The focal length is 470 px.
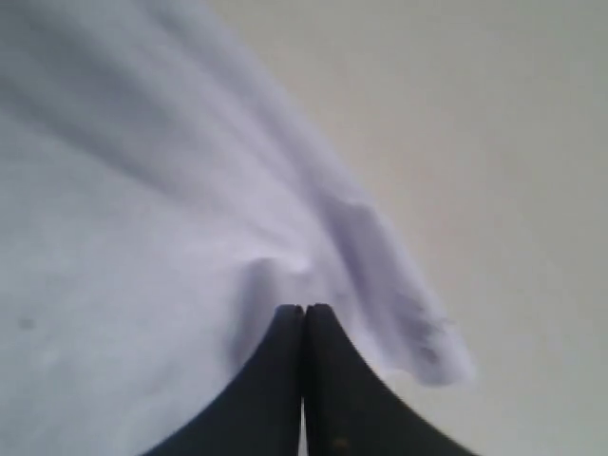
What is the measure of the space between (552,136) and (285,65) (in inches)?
5.23

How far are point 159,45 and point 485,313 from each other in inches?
6.71

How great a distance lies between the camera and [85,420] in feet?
0.508

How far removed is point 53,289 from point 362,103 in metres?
0.134

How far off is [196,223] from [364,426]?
0.118m

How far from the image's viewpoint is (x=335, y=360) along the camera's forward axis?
0.088 meters

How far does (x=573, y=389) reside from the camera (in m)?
0.214

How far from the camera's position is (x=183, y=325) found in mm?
166

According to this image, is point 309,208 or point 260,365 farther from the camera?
point 309,208

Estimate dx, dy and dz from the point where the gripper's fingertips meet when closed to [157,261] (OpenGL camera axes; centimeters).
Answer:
(-5.1, 1.4, -4.5)

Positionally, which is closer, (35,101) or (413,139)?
(35,101)

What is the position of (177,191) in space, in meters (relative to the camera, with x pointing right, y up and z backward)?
(-0.045, 0.007, -0.169)

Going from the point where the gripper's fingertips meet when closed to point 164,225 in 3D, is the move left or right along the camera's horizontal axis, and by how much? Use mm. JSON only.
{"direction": "left", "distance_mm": 49}

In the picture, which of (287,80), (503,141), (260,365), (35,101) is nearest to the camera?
(260,365)

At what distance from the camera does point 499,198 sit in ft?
0.694

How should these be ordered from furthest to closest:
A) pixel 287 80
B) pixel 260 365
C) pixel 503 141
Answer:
pixel 503 141
pixel 287 80
pixel 260 365

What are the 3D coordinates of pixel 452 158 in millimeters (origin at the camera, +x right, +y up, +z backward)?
(66, 23, -206)

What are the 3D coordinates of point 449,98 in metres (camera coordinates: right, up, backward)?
(0.065, 0.050, -0.208)

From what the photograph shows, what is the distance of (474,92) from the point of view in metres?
0.212

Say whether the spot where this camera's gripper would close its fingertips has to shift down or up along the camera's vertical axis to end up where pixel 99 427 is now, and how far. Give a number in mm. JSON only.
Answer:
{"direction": "down", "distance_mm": 40}

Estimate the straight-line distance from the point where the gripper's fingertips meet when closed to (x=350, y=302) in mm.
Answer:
71

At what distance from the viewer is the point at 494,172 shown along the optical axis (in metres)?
0.212

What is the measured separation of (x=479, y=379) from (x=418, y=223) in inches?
2.80

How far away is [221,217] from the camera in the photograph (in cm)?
17.5

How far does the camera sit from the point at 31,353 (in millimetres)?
152

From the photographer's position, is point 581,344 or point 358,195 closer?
point 358,195

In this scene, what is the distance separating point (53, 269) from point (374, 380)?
11.9 centimetres
